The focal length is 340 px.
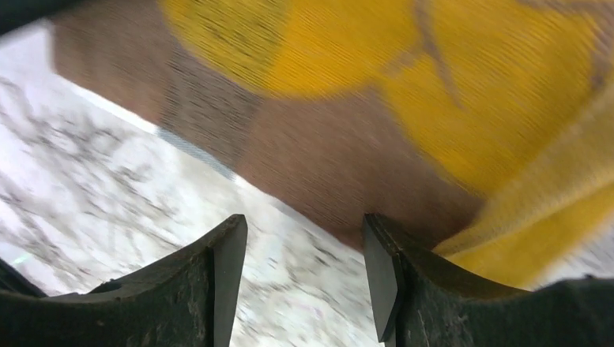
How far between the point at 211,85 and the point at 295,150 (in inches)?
1.87

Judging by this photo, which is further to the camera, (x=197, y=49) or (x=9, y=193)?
(x=9, y=193)

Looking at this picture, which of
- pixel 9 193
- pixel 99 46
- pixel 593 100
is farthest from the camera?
pixel 9 193

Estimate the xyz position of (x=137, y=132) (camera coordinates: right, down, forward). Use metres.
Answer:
(-0.100, -0.025, 0.208)

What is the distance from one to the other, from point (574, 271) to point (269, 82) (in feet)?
0.470

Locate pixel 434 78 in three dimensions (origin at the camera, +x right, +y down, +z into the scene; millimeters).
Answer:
(44, -33, 116)

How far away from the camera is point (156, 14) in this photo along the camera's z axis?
15.3cm

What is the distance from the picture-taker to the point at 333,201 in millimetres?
153

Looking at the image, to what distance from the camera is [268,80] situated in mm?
143

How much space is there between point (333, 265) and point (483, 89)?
0.362ft

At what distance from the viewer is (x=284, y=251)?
189 millimetres

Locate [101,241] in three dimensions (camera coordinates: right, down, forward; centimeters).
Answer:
(-15.7, 5.3, 26.6)

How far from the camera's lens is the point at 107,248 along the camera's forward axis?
0.266 m

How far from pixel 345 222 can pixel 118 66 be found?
0.134 meters

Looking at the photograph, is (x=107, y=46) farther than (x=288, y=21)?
Yes

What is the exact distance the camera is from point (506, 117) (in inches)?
4.43

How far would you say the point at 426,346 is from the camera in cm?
6.7

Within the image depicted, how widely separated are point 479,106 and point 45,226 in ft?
1.121

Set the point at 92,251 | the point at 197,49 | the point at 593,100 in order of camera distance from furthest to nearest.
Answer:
the point at 92,251 → the point at 197,49 → the point at 593,100

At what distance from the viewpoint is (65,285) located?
1.045ft

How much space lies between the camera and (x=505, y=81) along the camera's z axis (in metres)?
0.108

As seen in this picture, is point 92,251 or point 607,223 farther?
point 92,251
